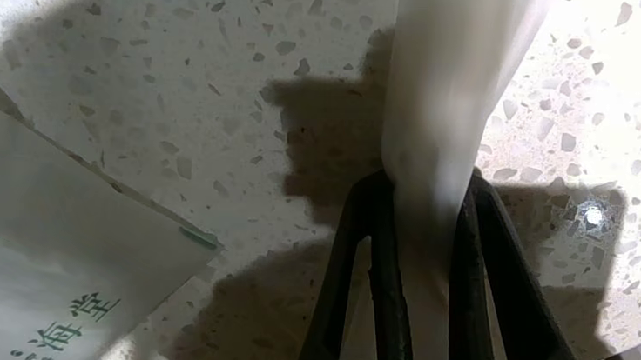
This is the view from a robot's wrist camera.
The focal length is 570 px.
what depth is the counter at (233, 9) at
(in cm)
11.5 cm
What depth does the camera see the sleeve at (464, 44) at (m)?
0.105 m
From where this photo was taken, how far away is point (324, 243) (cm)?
13.4 cm
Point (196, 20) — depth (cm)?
11.6 cm
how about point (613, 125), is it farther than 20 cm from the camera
No
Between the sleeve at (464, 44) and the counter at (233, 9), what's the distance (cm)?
4.5 cm
